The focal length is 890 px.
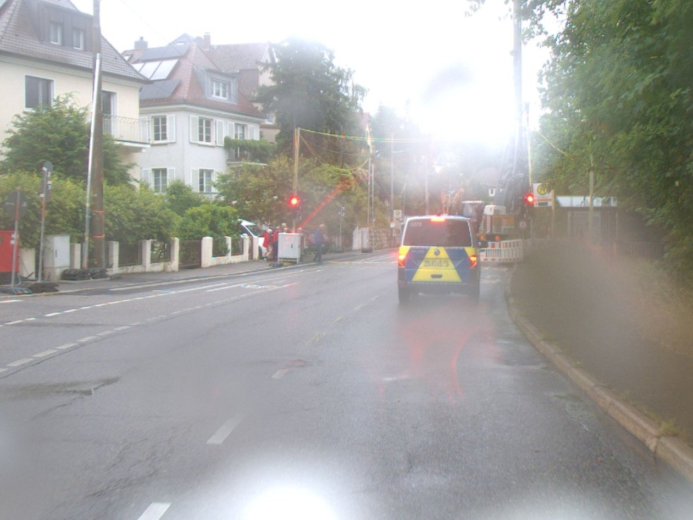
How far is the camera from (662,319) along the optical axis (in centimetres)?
1179

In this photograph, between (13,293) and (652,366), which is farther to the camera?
(13,293)

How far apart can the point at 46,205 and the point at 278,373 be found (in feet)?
51.1

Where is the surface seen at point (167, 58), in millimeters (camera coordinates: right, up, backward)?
(-11517, 12408, -57354)

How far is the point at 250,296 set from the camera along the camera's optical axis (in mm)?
21243

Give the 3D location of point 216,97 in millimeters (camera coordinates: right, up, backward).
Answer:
(-8278, 9889, -56701)

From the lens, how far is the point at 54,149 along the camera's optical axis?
103 feet

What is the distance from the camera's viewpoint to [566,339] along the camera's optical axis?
1201 cm

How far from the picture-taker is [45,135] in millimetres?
31943

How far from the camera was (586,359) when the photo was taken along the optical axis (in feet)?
32.4

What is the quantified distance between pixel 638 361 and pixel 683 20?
3729 mm

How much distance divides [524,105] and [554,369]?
66220mm

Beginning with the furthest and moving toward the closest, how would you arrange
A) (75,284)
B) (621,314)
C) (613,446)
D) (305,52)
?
(305,52) → (75,284) → (621,314) → (613,446)

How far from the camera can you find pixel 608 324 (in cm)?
1377

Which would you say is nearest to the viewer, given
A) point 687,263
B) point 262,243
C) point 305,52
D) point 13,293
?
point 687,263

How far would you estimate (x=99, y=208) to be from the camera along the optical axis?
85.5 feet

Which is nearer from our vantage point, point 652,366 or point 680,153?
point 652,366

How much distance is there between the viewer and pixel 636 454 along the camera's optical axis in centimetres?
630

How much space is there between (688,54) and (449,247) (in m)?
11.0

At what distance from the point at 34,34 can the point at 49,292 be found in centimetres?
2065

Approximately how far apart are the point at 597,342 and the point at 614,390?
3.32 m

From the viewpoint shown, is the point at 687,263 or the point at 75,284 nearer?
the point at 687,263

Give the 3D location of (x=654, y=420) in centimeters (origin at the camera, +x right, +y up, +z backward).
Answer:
(239, -119, -684)
